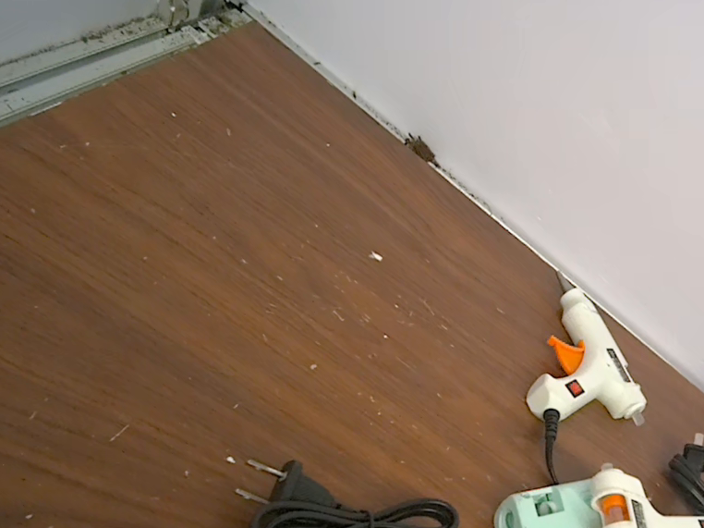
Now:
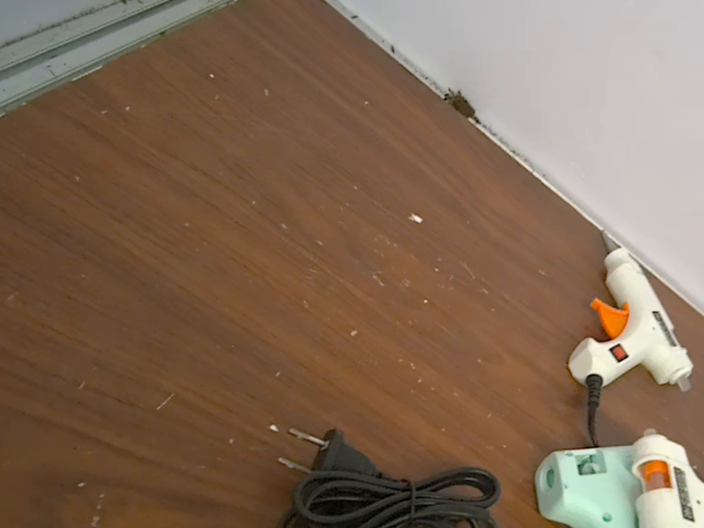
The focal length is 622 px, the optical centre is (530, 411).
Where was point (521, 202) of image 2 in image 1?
[480, 243]
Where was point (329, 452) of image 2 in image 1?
[287, 483]
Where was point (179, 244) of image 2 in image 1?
[137, 277]
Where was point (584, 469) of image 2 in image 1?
[542, 509]
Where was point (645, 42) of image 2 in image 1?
[597, 97]
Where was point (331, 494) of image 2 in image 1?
[288, 525]
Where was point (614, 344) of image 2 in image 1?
[570, 380]
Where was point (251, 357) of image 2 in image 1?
[209, 389]
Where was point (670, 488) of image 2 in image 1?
[628, 521]
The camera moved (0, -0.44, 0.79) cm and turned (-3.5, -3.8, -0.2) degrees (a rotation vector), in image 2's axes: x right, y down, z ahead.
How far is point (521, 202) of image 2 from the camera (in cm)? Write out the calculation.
Same point in image 1: (480, 243)
Lens distortion: small, but non-square pixels can throw off triangulation
Depth by eye ~ 47.9 cm
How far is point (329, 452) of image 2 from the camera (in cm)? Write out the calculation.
Same point in image 1: (287, 483)
Lens distortion: small
With the camera's turn undone = (287, 483) rotated by (3.5, 3.8, 0.2) degrees = (334, 443)
Disparity in y = 443 - 452 = -9 px, too small to triangulate
Depth by eye ~ 25.8 cm
